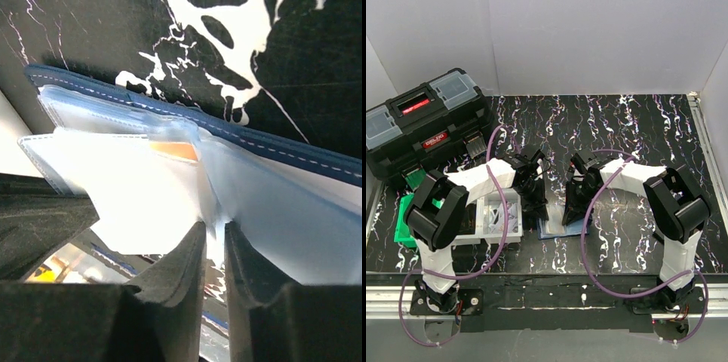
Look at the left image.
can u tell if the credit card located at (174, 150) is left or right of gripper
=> left
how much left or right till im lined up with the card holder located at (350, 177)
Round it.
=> right 4 centimetres
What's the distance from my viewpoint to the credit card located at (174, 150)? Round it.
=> 11 centimetres
